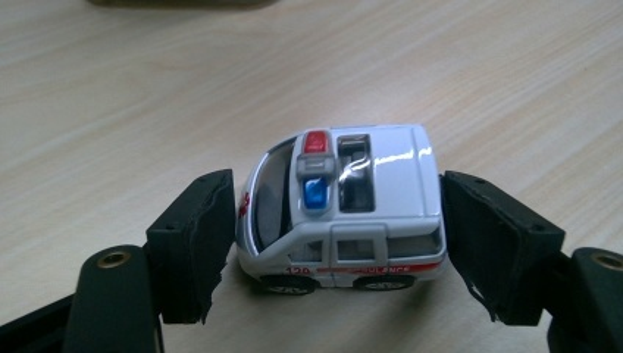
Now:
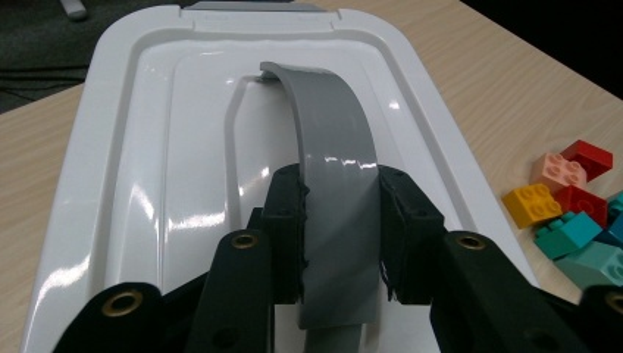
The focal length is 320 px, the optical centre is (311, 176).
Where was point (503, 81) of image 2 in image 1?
out of view
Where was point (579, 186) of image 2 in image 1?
out of view
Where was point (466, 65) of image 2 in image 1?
out of view
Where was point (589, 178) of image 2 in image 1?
out of view
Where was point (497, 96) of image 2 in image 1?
out of view
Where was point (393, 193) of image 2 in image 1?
on the gripper
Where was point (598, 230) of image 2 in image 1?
out of view
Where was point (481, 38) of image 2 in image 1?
out of view
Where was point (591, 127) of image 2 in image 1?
out of view
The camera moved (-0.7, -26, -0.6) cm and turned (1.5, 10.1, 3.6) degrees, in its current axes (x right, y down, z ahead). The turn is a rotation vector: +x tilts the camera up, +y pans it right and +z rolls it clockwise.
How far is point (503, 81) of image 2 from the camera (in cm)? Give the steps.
Same point in image 1: out of view, so can't triangulate
Depth by eye ≈ 38.4 cm
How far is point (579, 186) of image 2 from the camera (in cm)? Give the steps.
Same point in image 1: out of view, so can't triangulate
Depth by eye ≈ 29.0 cm
